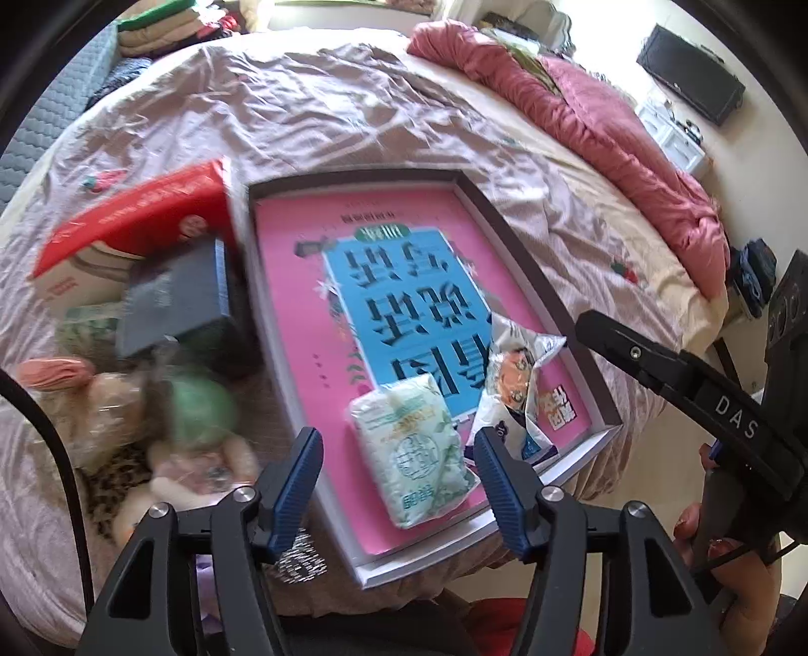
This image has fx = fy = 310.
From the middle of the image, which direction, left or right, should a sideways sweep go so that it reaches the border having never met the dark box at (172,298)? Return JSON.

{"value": "right"}

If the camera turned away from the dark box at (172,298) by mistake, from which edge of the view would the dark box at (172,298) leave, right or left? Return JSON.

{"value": "left"}

